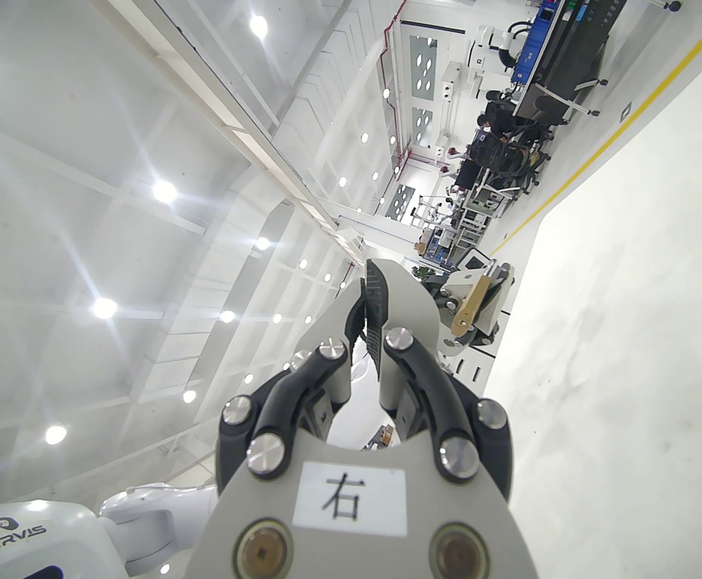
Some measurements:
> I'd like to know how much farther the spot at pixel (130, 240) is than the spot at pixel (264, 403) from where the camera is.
7.9 feet
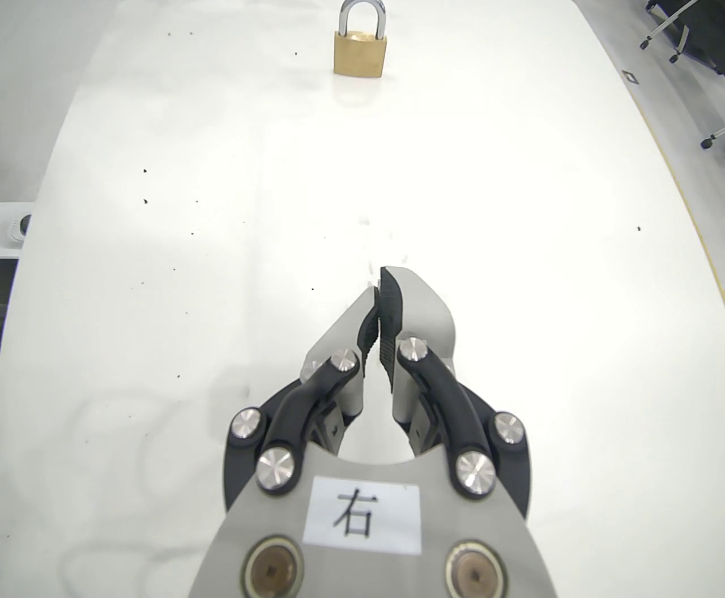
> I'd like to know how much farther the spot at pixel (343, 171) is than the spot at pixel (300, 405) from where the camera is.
0.4 feet
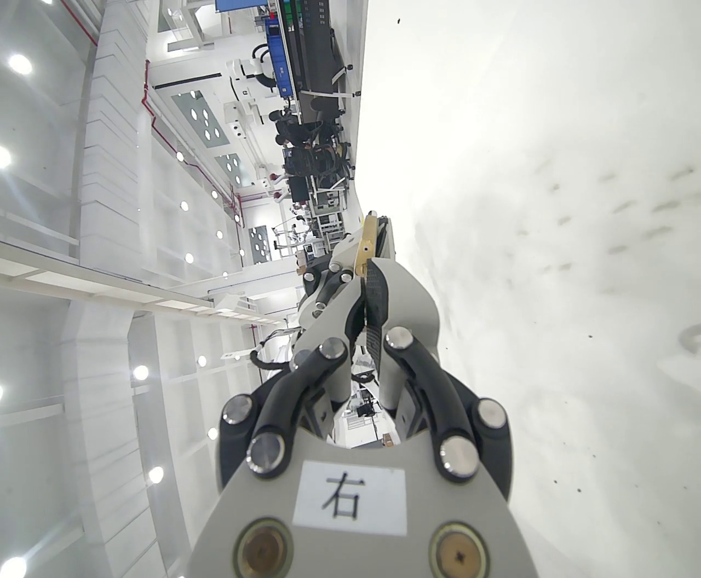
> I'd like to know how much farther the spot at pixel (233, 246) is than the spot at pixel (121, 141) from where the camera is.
9.0 feet
